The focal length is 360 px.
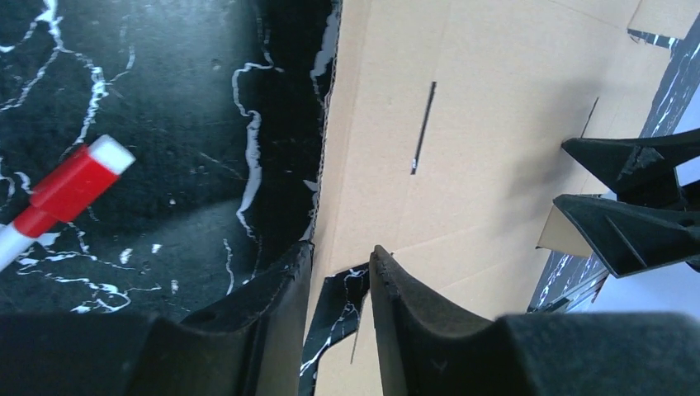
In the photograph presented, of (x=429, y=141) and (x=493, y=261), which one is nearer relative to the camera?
(x=429, y=141)

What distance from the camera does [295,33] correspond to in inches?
5.93

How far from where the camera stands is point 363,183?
0.208m

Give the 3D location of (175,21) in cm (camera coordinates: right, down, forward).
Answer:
(-5.9, -6.3, 12.4)

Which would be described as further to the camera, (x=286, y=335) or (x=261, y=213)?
(x=261, y=213)

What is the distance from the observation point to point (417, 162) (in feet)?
0.750

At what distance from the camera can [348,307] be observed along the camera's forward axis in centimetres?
25.5

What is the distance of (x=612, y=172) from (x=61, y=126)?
1.377 feet

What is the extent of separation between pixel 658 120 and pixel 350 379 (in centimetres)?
56.9

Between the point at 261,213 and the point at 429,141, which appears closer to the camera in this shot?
the point at 261,213

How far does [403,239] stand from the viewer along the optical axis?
25.7 centimetres

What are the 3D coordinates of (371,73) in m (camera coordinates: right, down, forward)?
(0.014, -0.064, 0.178)

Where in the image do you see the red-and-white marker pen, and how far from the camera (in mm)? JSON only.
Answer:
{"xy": [62, 194], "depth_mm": 117}

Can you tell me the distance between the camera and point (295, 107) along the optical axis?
16.6 centimetres

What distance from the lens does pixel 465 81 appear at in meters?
0.222

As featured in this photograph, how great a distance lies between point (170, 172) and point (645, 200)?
39.4 centimetres

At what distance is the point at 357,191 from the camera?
208 millimetres

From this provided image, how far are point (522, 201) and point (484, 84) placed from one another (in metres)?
0.161
